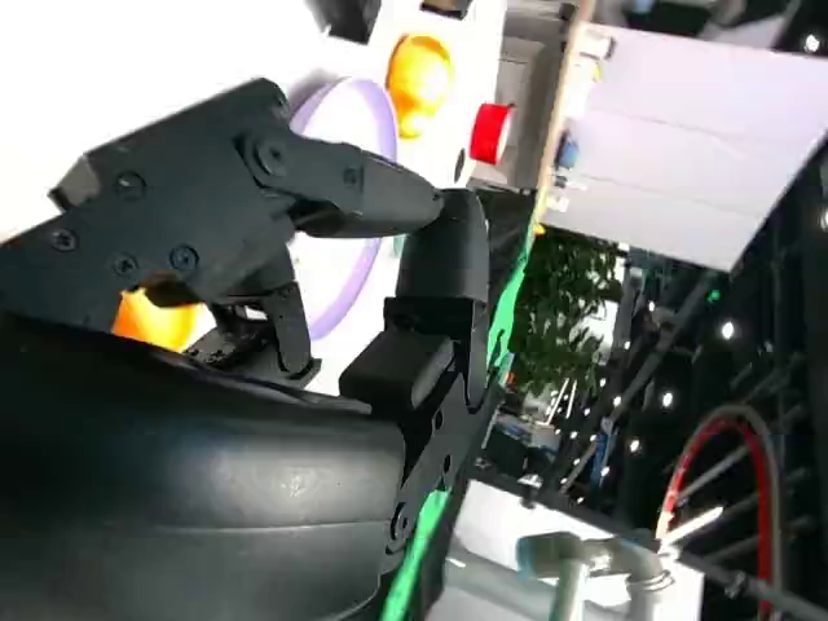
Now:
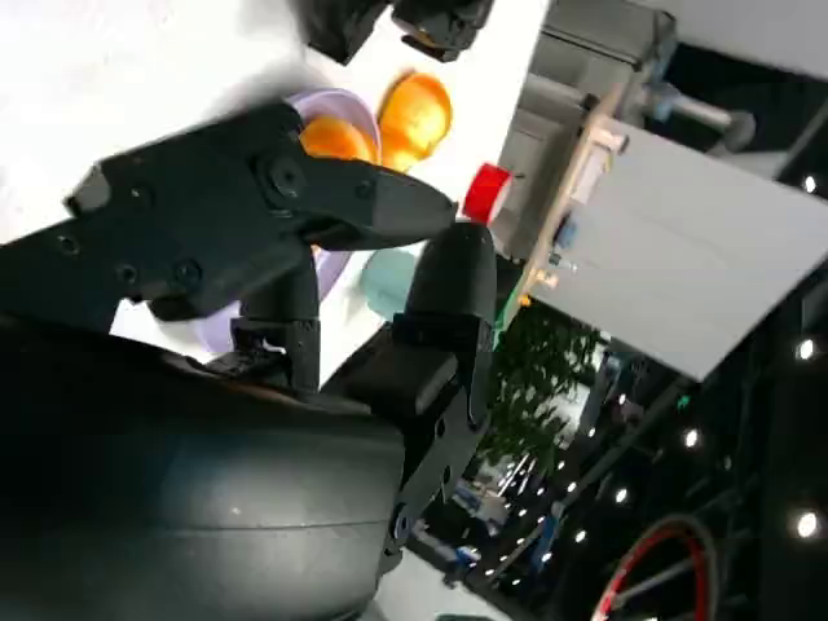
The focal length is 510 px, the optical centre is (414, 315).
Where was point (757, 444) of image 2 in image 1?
[795, 322]
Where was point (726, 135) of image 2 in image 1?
[715, 12]
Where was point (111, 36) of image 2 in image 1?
[181, 78]
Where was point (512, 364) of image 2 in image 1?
[537, 294]
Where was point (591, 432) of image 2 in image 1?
[627, 345]
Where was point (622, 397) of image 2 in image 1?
[651, 305]
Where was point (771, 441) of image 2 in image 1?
[809, 316]
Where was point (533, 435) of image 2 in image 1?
[571, 359]
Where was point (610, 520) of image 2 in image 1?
[661, 424]
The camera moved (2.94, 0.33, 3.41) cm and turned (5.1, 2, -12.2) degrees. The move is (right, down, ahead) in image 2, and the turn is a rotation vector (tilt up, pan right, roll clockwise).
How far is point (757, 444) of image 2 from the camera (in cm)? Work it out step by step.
Match in image 1: (795, 322)
Lens distortion: small
Corrected for the turn = (795, 322) rotated by (-5.1, -2, 12.2) degrees = (758, 444)
Parallax in x = 758 - 757 = 1 px, too small to triangulate
Depth ≈ 379.7 cm
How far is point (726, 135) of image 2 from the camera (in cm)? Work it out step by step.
Match in image 1: (715, 12)
Lens distortion: small
Corrected for the turn = (715, 12) rotated by (-5.1, -2, 12.2) degrees = (729, 139)
Parallax in y = 139 - 135 = 4 px, too small to triangulate
Depth ≈ 204.4 cm
